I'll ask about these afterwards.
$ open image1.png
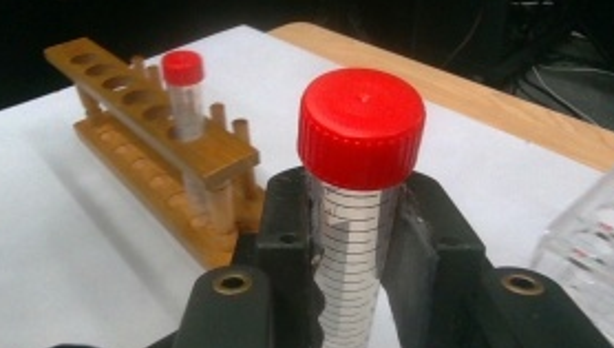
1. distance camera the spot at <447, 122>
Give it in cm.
42.5 centimetres
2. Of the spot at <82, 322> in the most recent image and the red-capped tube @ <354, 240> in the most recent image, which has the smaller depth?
the red-capped tube @ <354, 240> in the most recent image
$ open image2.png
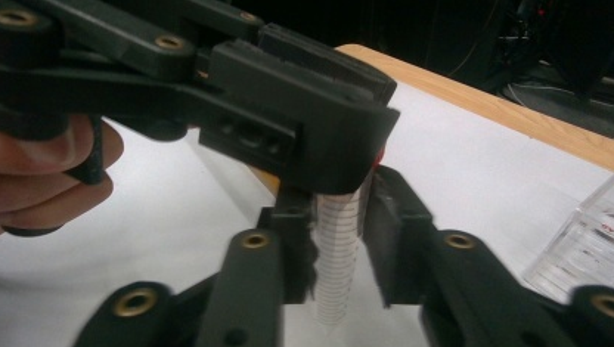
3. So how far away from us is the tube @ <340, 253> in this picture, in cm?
11.0 centimetres
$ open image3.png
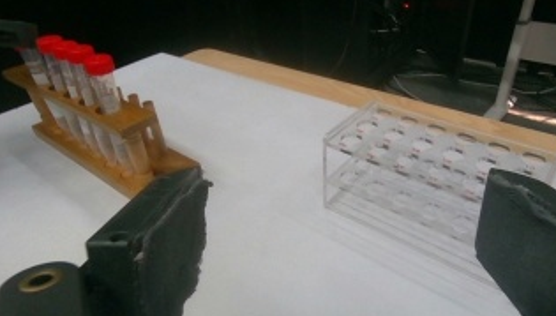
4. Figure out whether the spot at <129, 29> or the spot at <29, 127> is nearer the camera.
the spot at <29, 127>
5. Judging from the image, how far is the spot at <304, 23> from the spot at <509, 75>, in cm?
86.3 centimetres
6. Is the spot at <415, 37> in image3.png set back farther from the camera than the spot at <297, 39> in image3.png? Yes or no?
yes
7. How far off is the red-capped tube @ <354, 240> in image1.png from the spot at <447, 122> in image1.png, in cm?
36.9 centimetres
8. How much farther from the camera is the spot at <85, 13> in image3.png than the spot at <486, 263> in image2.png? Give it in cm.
108.2 centimetres
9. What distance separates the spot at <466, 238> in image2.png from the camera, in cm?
8.4 centimetres
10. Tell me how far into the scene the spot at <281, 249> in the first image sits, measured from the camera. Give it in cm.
7.2 centimetres
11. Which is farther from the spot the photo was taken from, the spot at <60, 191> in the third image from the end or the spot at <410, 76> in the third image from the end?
the spot at <410, 76> in the third image from the end
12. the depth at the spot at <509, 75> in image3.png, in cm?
151.0 centimetres
